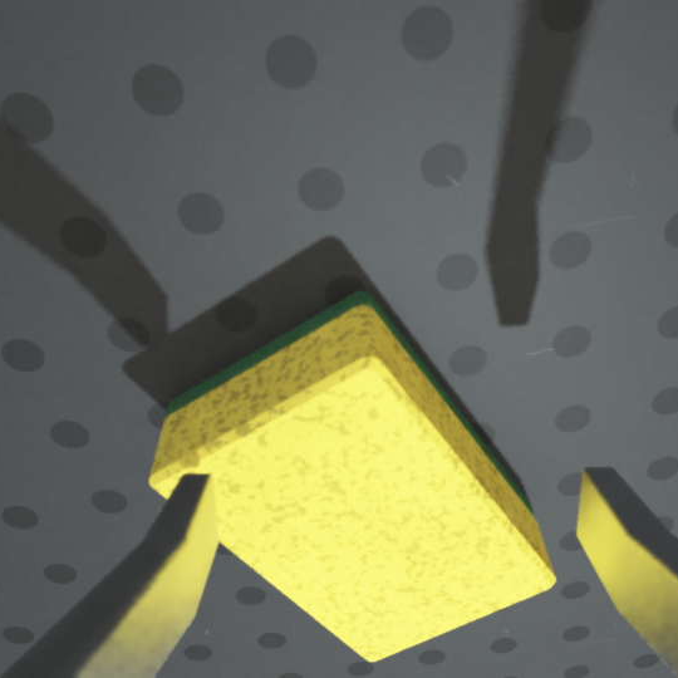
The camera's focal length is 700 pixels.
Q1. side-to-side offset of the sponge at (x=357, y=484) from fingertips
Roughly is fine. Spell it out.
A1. Left: one centimetre.

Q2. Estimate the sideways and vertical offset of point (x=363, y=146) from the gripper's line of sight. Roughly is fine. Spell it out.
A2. Left: one centimetre and up: eight centimetres.

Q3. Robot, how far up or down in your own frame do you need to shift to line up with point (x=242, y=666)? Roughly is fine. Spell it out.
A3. Down: thirteen centimetres.

